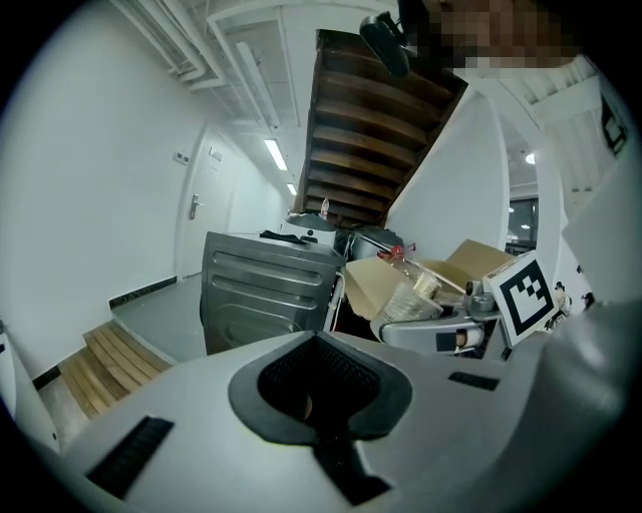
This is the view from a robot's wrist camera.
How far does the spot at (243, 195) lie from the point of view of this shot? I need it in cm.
about 280.0cm
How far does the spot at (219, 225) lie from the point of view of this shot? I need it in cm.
about 226.2cm
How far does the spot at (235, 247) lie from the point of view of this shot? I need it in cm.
about 49.9cm
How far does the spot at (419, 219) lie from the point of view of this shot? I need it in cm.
about 152.4cm
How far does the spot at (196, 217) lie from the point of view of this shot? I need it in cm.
about 170.5cm
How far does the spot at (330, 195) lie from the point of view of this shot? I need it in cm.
about 213.3cm
